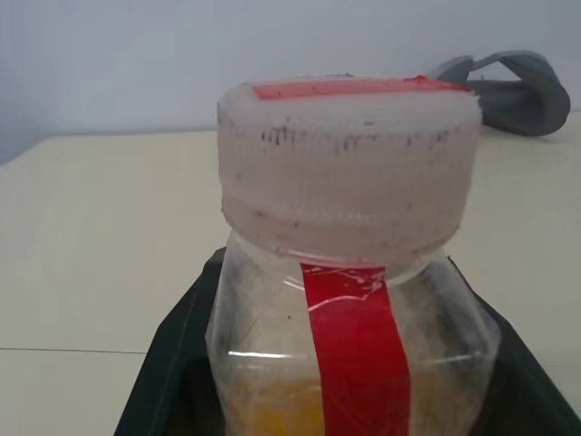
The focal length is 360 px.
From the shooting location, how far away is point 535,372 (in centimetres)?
6.2

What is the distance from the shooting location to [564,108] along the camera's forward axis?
36.4 cm

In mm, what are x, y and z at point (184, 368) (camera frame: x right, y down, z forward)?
(-17, 24, 58)

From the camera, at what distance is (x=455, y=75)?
0.35 metres

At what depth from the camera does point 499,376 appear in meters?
0.06

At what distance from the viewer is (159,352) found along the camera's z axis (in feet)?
0.20

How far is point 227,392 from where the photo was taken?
0.06 meters

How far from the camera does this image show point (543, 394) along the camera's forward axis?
0.06 m

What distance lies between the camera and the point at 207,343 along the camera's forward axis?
6.2 cm

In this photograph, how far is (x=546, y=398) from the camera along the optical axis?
0.06m
